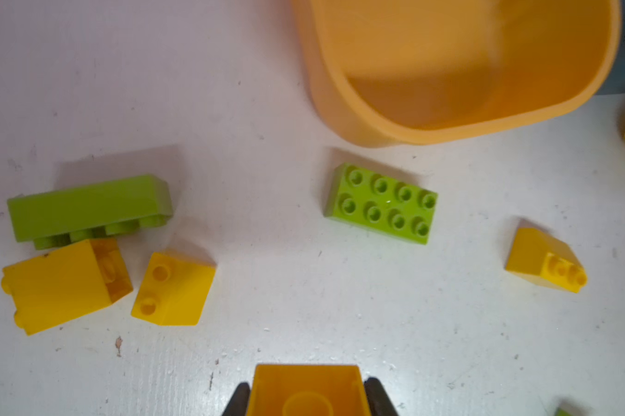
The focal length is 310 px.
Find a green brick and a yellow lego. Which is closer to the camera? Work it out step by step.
Green brick: at (383, 205), depth: about 18.7 cm
Yellow lego: at (60, 286), depth: about 14.6 cm
Depths: 14.6 < 18.7
Closer: yellow lego
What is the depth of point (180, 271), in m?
0.160
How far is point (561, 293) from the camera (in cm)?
23.4
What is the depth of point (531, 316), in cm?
23.0
